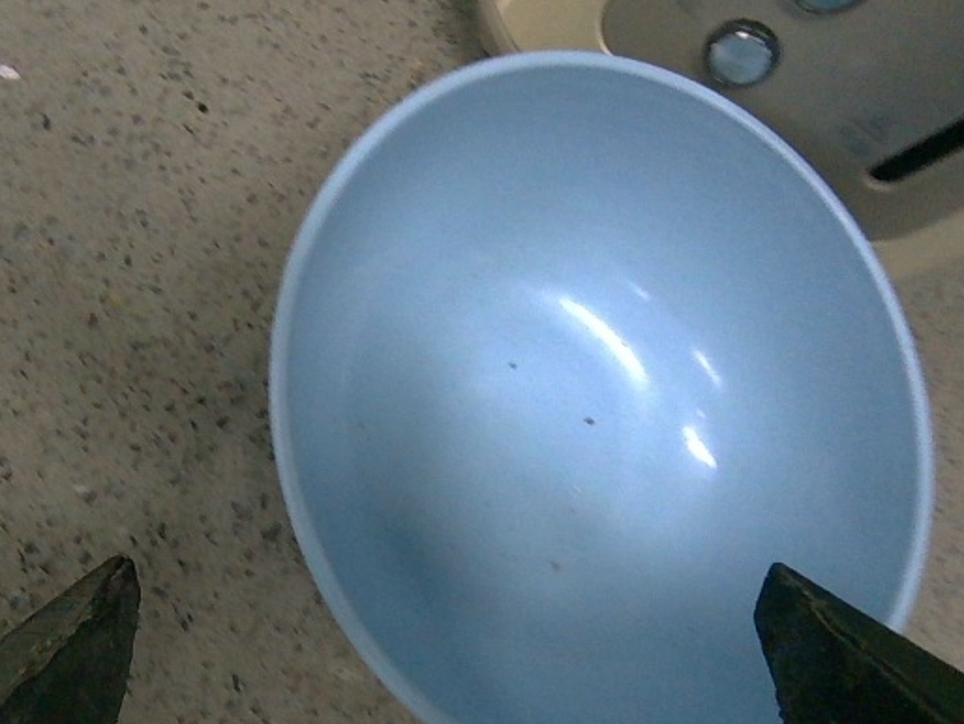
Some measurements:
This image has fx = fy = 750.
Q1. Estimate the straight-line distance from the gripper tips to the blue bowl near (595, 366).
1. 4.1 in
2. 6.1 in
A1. 1

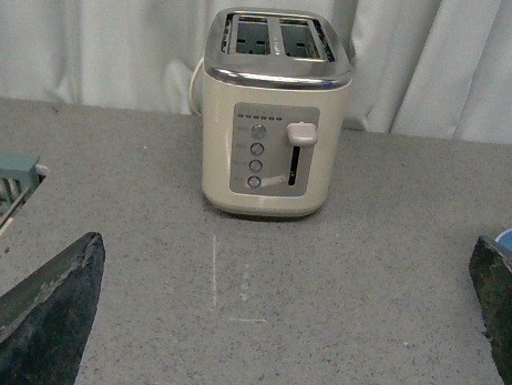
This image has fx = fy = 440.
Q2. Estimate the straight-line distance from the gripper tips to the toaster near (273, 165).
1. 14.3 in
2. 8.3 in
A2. 1

